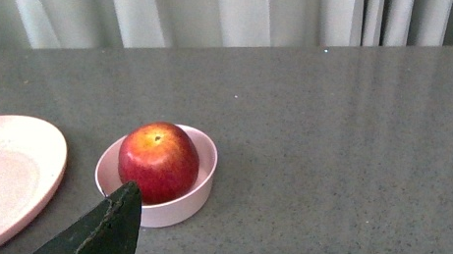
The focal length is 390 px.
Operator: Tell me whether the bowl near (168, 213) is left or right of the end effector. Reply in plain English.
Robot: Left, I think.
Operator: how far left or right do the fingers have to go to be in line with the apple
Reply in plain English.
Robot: 111 millimeters to the left, approximately.
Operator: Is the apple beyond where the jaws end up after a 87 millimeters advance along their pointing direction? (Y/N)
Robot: Y.
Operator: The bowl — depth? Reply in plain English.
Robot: Its depth is about 354 millimeters.
